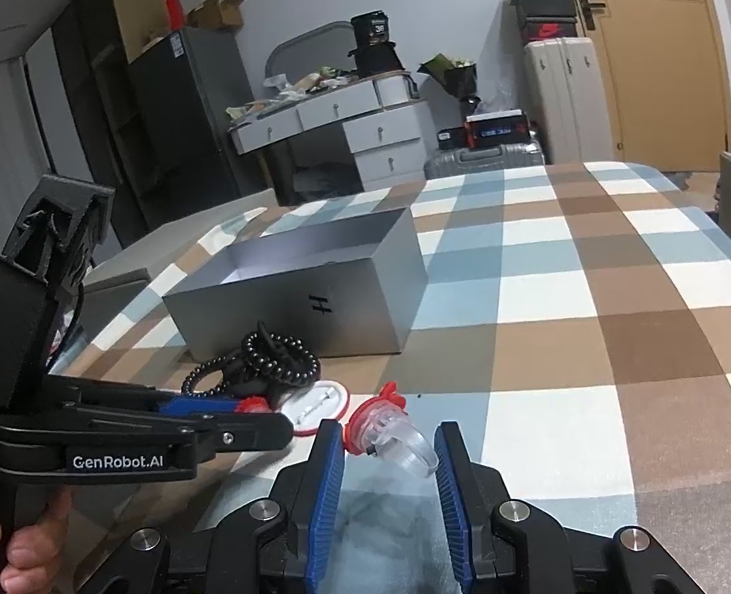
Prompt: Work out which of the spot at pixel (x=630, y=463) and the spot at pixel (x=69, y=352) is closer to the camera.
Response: spot at pixel (x=630, y=463)

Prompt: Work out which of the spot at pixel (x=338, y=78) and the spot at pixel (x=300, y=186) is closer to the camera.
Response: spot at pixel (x=338, y=78)

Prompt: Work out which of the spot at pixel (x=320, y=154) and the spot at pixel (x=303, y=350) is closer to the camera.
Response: spot at pixel (x=303, y=350)

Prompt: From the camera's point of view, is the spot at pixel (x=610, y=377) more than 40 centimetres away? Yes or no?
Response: no

